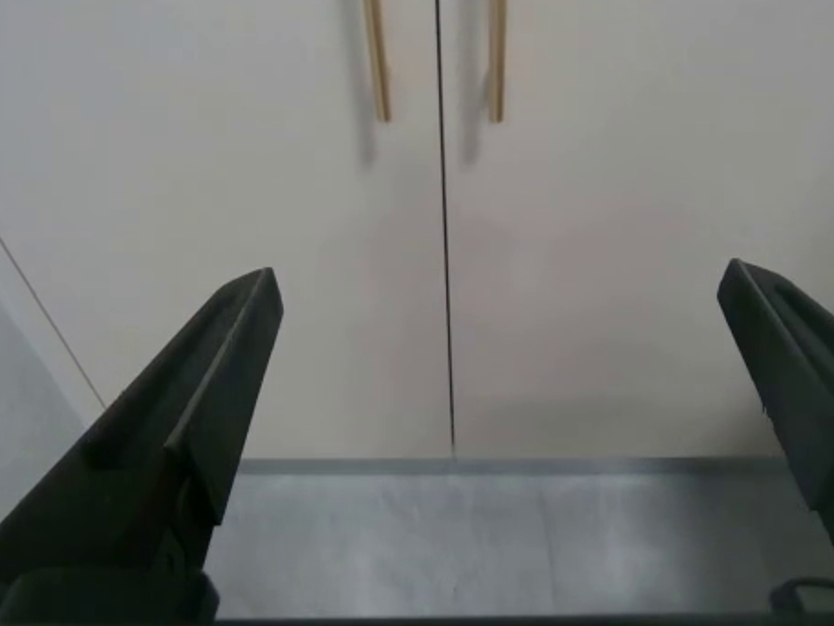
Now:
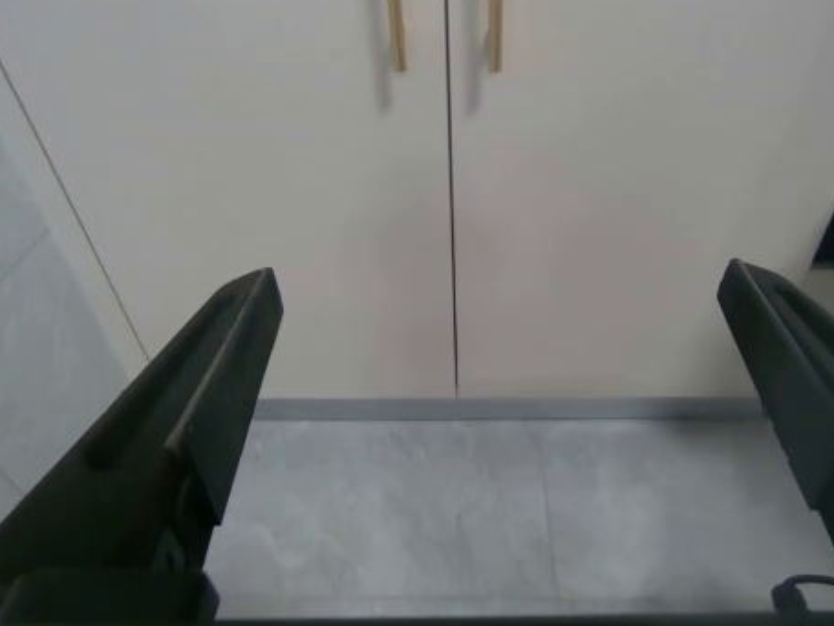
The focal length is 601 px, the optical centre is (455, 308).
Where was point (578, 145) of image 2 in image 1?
[592, 200]
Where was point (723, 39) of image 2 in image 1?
[764, 83]
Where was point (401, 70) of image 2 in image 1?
[387, 121]
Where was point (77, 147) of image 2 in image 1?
[14, 202]
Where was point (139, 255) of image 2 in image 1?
[94, 316]
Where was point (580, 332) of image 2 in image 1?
[590, 394]
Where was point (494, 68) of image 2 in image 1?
[496, 115]
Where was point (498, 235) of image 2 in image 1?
[499, 295]
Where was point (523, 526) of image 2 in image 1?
[527, 600]
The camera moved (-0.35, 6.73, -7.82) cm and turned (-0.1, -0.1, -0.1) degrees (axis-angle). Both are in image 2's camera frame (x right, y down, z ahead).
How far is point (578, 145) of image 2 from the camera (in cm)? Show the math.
In image 1: (592, 200)
Lens distortion: small
Without the rotation = (592, 200) rotated by (0.1, 0.1, 0.1) degrees = (593, 199)
Parallax in y = 199 − 145 = 54 px
Pixels from centre = 199 − 308 = -109 px
Depth = (focal length × move down − pixels from centre × move ahead) / parallax = (601 × 6.73 − (-109) × (-7.82)) / 54 = (4044.73 − 852.38) / 54 = 3192.35 / 54 = 59.1 cm
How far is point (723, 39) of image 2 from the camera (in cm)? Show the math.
In image 1: (764, 83)
Lens distortion: small
Without the rotation = (764, 83) rotated by (0.1, 0.1, 0.1) degrees = (766, 82)
Parallax in x = 766 − 723 = 43 px
Pixels from centre = 766 − 455 = 311 px
Depth = (focal length × move right − pixels from centre × move ahead) / parallax = (601 × (-0.35) − 311 × (-7.82)) / 43 = (-210.35 − (-2432.02)) / 43 = 2221.67 / 43 = 51.7 cm
